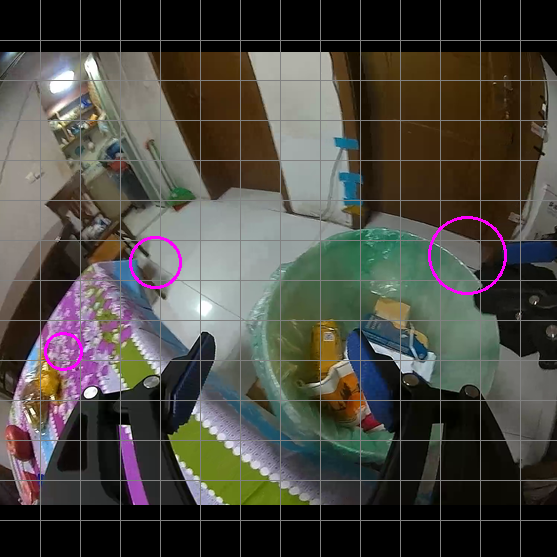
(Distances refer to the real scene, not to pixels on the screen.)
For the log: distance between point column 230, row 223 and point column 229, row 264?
about 0.45 metres
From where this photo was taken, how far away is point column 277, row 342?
about 0.23 metres
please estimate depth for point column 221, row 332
about 1.16 metres
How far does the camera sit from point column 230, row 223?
about 1.75 metres
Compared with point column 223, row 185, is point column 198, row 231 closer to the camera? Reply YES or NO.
YES
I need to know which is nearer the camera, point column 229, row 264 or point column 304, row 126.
point column 304, row 126
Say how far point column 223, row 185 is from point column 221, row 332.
about 1.53 metres
